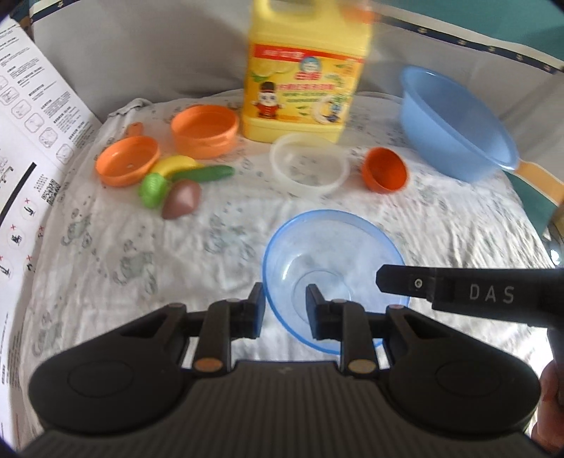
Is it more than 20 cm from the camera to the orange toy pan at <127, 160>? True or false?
true
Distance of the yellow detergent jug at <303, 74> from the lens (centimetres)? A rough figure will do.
28 cm
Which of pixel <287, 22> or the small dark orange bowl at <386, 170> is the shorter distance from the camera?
pixel <287, 22>
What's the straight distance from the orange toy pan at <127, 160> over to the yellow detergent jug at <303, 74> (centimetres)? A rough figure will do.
26 cm
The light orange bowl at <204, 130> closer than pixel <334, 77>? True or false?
false
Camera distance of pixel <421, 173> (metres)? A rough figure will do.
0.37 m
